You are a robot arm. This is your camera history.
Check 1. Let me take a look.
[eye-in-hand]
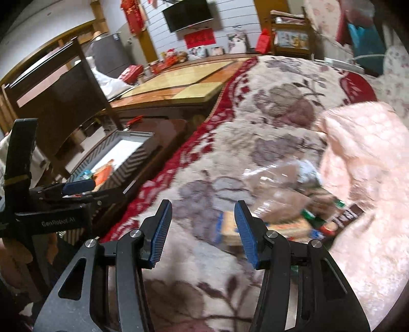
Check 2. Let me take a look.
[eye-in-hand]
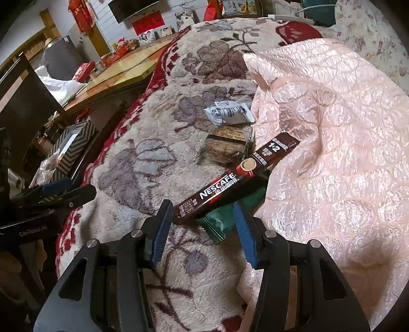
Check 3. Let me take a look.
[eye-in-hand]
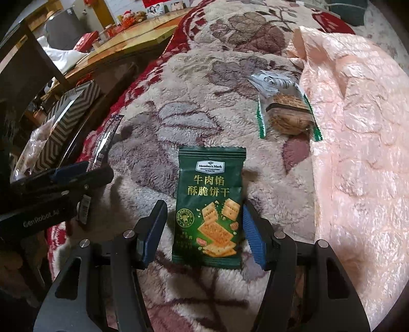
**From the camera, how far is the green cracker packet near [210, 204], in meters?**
0.109 meters

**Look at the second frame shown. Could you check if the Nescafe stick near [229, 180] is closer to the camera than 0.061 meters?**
no

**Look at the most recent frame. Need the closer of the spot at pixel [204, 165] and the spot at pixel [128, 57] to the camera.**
the spot at pixel [204, 165]

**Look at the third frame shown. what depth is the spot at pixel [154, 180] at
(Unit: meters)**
0.131 meters

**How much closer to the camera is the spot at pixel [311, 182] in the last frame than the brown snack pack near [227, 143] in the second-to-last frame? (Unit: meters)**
0.060 meters

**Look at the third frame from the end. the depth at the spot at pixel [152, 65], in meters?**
1.371 meters

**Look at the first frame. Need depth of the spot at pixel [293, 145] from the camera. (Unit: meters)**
0.281 meters

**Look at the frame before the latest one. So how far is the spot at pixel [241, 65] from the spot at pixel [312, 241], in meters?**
0.363 meters

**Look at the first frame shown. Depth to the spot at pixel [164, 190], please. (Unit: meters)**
0.274 meters

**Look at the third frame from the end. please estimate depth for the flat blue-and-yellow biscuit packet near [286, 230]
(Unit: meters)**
0.144 meters

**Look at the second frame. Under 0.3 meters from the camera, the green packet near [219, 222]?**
yes

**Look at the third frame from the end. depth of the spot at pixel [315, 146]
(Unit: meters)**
0.265 meters

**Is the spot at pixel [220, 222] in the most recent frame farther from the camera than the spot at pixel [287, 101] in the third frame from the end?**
no

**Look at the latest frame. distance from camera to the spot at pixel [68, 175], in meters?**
0.139 meters

